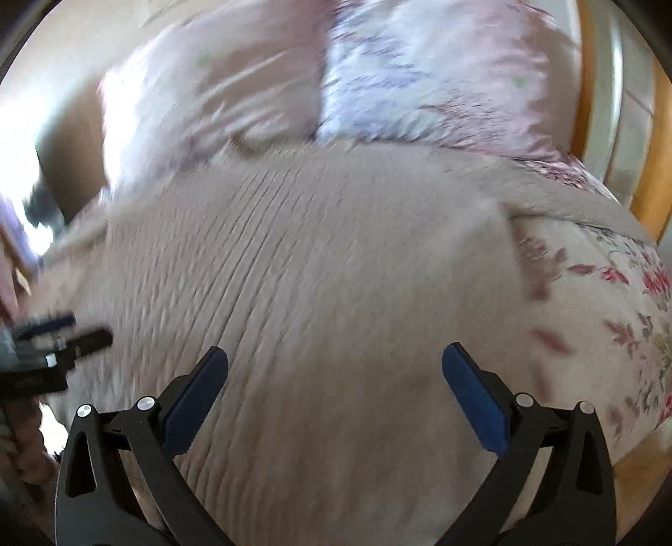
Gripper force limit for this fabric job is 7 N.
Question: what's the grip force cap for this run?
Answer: The grip force cap is 7 N.

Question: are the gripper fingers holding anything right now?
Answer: No, they're empty.

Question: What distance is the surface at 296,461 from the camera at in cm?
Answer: approx. 9 cm

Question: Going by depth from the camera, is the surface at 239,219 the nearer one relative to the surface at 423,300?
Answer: no

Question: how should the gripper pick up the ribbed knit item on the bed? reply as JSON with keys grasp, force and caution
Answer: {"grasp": "pinch a fold of the fabric between the fingers", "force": "light", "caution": "lift slowly so the knit doesn't snag or stretch, and avoid grabbing the bedding underneath"}

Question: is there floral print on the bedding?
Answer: Yes, the bedding on the right has a red floral print.

